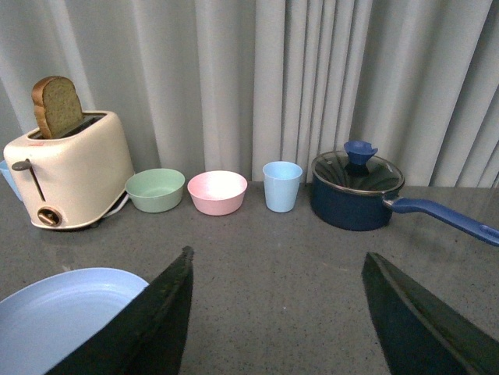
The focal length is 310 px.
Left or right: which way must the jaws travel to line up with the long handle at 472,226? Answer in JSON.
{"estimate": "right"}
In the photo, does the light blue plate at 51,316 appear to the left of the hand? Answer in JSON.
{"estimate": true}
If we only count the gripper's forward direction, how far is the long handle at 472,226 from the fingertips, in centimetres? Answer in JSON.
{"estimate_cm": 26.1}
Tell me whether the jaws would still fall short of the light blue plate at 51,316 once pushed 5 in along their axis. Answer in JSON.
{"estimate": true}
